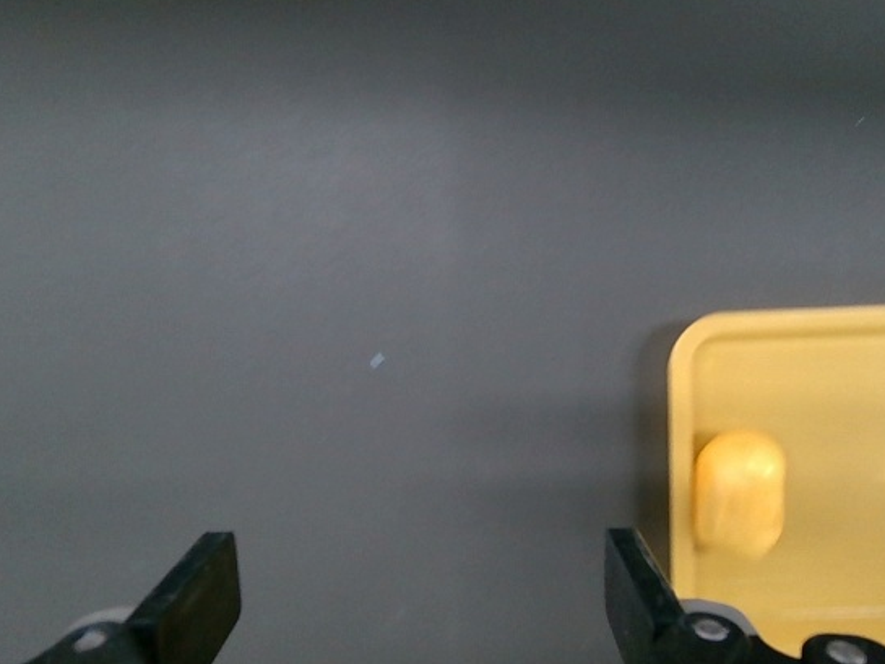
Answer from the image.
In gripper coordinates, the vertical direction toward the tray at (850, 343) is up.
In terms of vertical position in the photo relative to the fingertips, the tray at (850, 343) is further up.
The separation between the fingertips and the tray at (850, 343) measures 0.429 m.
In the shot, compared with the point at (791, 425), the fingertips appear lower.
